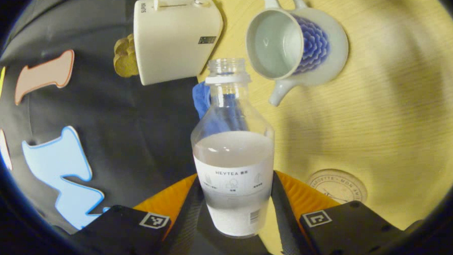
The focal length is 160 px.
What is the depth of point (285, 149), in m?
0.24
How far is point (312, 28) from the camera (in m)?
0.10
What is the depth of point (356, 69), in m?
0.13
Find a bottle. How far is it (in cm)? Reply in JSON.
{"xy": [231, 137], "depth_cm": 9.7}
